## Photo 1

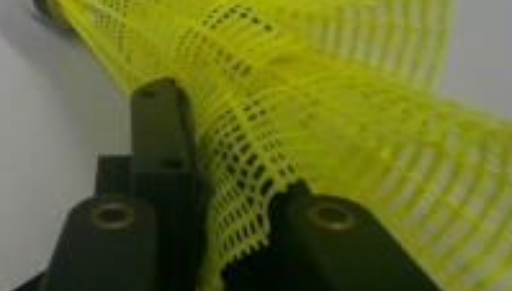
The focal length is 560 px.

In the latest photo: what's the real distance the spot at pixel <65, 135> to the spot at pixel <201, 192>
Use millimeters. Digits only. 70
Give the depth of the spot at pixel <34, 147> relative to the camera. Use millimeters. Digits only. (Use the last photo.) 132
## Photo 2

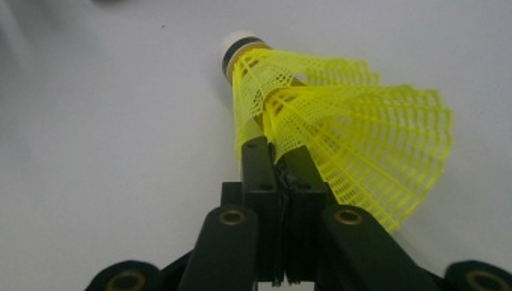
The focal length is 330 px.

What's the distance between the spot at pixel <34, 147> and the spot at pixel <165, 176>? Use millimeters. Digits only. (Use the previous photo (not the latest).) 72
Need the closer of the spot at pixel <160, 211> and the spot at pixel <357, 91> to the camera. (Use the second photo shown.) spot at pixel <357, 91>
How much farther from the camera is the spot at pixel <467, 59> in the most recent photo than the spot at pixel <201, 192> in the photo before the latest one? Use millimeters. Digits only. 91
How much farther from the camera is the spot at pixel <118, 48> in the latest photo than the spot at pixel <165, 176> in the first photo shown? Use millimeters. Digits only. 129
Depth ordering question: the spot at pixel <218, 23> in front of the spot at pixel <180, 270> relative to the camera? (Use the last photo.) Nope.
